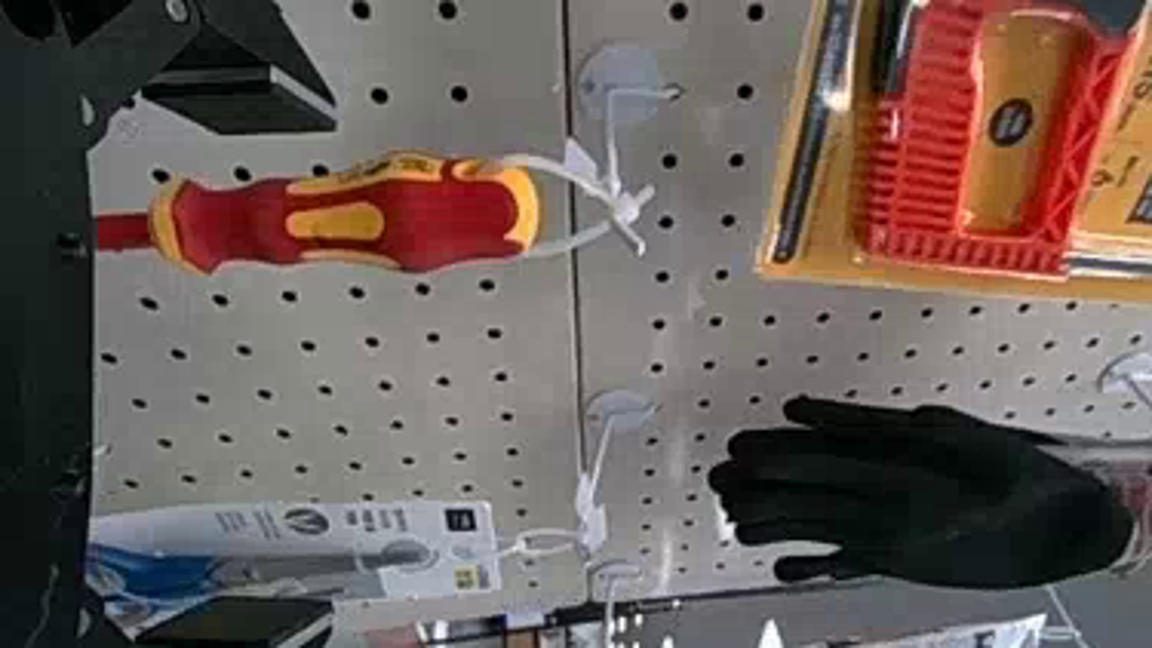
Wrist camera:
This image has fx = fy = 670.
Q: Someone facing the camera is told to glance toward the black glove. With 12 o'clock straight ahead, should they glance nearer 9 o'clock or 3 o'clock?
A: 9 o'clock
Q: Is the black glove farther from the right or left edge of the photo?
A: left
